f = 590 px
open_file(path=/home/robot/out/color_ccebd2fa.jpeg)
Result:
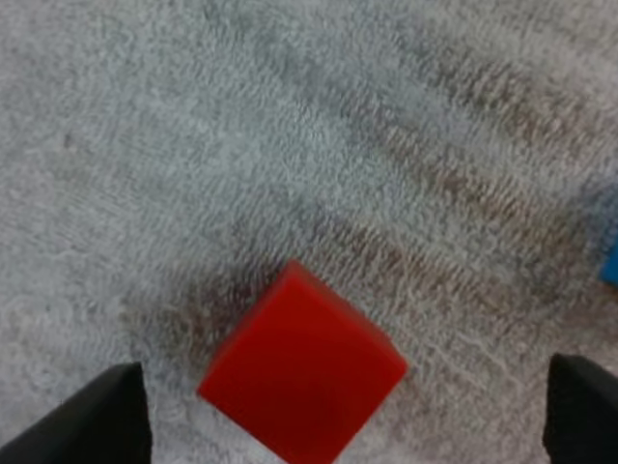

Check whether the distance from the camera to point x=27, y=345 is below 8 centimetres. no
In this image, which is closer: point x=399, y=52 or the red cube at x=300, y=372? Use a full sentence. Depth-wise, of point x=399, y=52 and the red cube at x=300, y=372, the nearer is the red cube at x=300, y=372.
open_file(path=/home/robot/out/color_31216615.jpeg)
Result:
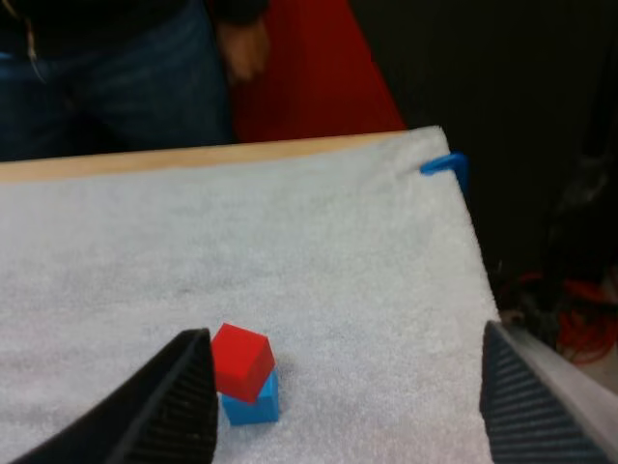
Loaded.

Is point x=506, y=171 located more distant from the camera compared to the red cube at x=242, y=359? yes
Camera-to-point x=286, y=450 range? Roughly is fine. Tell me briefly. Along the camera's viewing axis, point x=286, y=450 is 46 centimetres out.
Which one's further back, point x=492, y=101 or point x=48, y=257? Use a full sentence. Between point x=492, y=101 and point x=48, y=257, the more distant from the lens is point x=492, y=101.
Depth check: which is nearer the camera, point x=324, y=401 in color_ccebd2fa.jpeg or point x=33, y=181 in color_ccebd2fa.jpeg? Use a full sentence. Between point x=33, y=181 in color_ccebd2fa.jpeg and point x=324, y=401 in color_ccebd2fa.jpeg, the nearer to the camera turns out to be point x=324, y=401 in color_ccebd2fa.jpeg.
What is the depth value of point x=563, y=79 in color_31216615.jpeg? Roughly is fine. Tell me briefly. The depth of point x=563, y=79 in color_31216615.jpeg is 103 centimetres.
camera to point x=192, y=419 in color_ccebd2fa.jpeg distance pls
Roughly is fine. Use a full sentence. The camera is separated from point x=192, y=419 in color_ccebd2fa.jpeg by 19 centimetres.
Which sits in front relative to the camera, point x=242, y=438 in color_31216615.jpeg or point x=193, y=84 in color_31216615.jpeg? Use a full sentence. Checking point x=242, y=438 in color_31216615.jpeg against point x=193, y=84 in color_31216615.jpeg, the one with less depth is point x=242, y=438 in color_31216615.jpeg.
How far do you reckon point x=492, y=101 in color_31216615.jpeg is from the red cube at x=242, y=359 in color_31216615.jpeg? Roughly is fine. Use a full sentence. The distance of point x=492, y=101 in color_31216615.jpeg from the red cube at x=242, y=359 in color_31216615.jpeg is about 79 centimetres.
